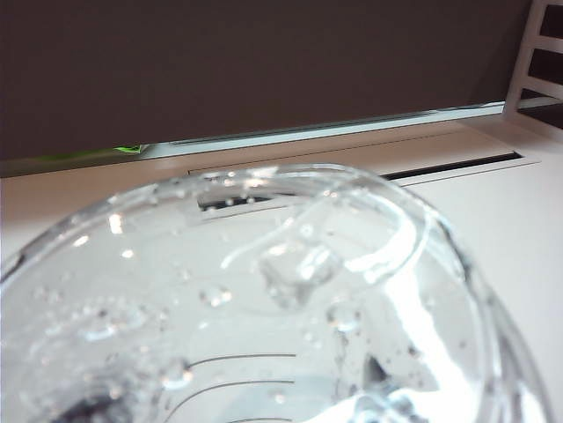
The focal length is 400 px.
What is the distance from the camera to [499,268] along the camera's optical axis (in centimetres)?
29.4

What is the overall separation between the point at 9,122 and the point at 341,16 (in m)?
0.36

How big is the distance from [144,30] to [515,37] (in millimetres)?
457

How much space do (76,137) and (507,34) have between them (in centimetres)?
53.4

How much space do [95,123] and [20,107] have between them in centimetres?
6.7

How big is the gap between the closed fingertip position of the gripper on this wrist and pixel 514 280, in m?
0.25

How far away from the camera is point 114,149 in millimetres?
455

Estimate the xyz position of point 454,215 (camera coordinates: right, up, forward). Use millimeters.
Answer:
(147, -3, 357)

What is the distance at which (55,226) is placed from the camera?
34.3 centimetres

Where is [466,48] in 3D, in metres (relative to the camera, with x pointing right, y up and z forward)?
(0.225, 0.208, 0.508)

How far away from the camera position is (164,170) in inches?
17.20

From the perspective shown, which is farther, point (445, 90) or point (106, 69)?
point (445, 90)

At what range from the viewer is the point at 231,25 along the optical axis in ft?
1.36

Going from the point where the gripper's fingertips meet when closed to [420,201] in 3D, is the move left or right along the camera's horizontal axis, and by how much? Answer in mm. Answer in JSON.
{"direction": "right", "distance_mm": 134}

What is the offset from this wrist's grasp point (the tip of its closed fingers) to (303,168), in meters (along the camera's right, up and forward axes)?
(0.026, 0.086, 0.340)

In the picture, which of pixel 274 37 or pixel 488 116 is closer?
pixel 274 37

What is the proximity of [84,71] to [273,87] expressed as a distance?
0.20 metres

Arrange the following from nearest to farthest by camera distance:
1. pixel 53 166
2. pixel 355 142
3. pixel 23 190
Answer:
pixel 23 190, pixel 53 166, pixel 355 142

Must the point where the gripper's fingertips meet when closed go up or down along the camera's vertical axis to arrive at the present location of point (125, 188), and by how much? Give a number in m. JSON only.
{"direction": "up", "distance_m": 0.062}

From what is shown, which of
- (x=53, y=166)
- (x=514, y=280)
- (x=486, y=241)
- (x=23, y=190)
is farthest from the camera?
(x=53, y=166)

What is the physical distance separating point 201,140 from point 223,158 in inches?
2.48

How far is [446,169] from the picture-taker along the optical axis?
43.7 cm

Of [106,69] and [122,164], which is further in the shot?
[122,164]

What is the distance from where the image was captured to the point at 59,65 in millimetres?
385

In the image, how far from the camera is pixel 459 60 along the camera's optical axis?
516 mm

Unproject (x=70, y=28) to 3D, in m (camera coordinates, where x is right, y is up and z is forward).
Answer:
(-0.203, 0.171, 0.372)

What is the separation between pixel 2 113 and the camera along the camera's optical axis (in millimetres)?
390
